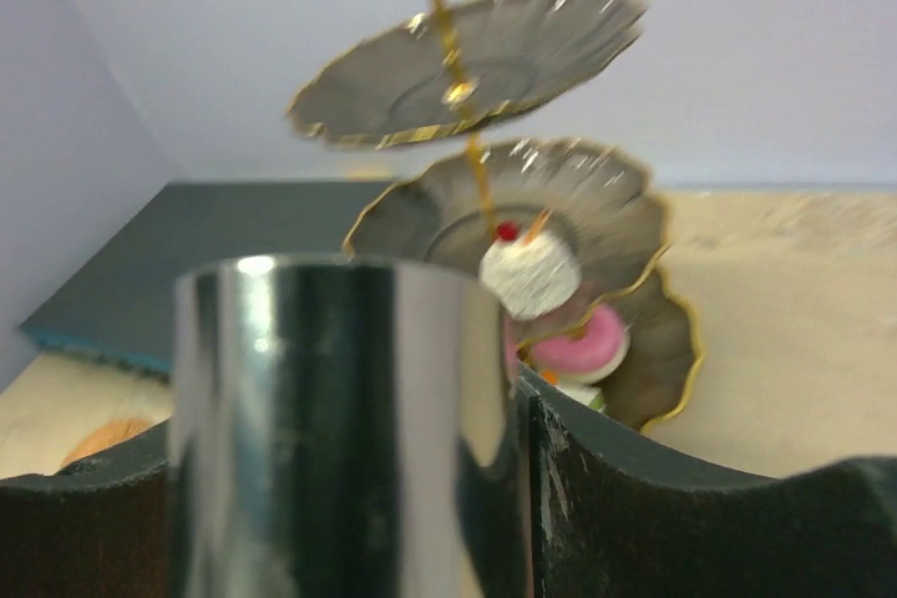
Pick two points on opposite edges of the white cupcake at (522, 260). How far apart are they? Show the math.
True size ≈ 5.0 cm
Opposite edges: (500, 235), (560, 305)
Size in the image = √((560 − 500)² + (305 − 235)²) = 92 px
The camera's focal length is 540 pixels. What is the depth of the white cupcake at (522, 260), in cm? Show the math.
Depth = focal length × true size / size in the image = 540 × 5.0 / 92 = 29.3 cm
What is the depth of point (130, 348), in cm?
53.8
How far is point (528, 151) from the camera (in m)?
0.385
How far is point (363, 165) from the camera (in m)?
0.706
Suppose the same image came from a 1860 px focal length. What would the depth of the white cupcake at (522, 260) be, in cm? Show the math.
Depth = focal length × true size / size in the image = 1860 × 5.0 / 92 = 101.1 cm
